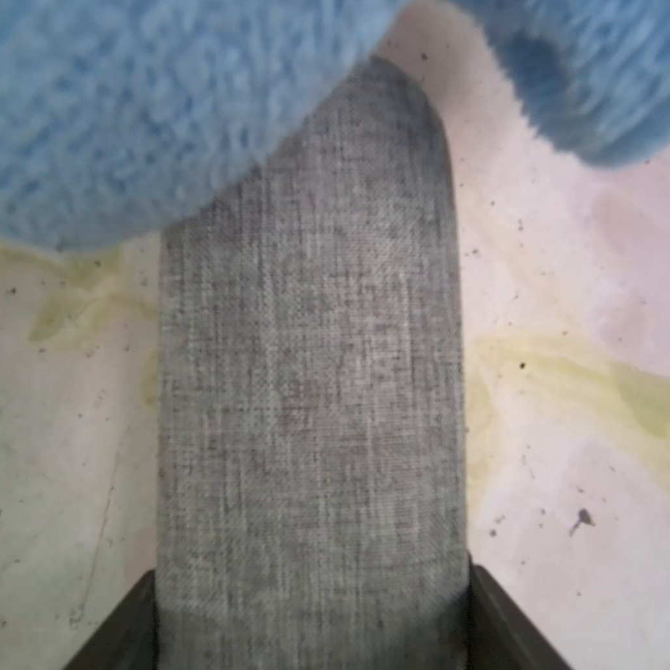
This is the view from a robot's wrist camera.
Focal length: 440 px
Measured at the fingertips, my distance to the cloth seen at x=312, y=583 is 0.7 in.
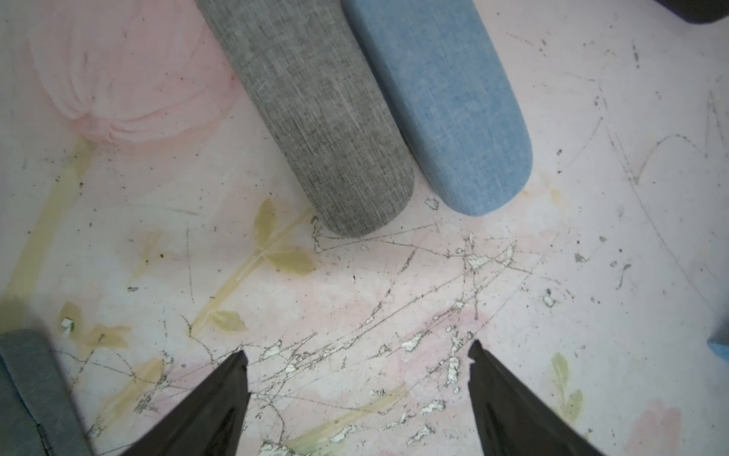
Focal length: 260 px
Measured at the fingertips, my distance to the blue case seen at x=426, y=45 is 5.6 in.
